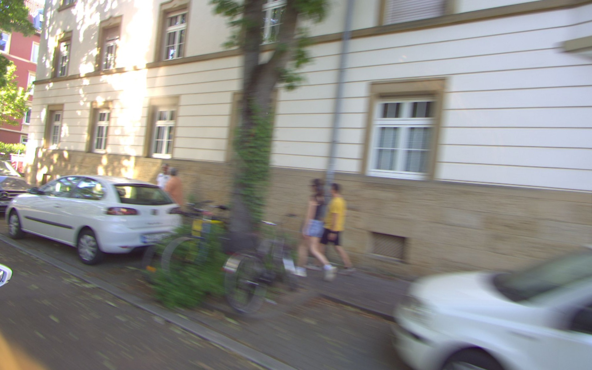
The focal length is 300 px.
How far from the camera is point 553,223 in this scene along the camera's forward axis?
4955 millimetres

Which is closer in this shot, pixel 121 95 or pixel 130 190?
pixel 130 190

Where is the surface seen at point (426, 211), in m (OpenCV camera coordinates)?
(2.51, 0.33, 5.89)

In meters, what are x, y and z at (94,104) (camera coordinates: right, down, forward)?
(-8.14, -3.45, 12.21)

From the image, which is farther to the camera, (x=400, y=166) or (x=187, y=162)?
(x=187, y=162)

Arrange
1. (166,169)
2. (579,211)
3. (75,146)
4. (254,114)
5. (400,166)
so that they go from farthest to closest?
1. (75,146)
2. (166,169)
3. (400,166)
4. (579,211)
5. (254,114)

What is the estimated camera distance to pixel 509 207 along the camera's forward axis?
525cm

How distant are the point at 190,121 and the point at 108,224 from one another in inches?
205

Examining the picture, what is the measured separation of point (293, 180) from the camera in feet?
24.3

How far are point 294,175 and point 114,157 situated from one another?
25.5 ft

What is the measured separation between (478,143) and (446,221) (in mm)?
1484

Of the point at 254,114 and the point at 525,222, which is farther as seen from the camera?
the point at 525,222

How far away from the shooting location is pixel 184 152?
946cm

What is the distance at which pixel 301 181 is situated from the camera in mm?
7302

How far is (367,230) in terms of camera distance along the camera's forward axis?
21.1 ft

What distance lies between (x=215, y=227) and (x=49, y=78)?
15080mm

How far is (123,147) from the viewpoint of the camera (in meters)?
11.1

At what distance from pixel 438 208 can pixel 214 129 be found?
6.34 m

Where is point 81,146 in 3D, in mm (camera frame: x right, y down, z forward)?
(-8890, -1862, 12510)

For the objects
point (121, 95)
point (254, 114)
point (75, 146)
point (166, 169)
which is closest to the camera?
point (254, 114)

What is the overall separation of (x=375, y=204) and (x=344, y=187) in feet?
2.52

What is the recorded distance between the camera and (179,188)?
28.1ft

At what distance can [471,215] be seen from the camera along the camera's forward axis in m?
5.52
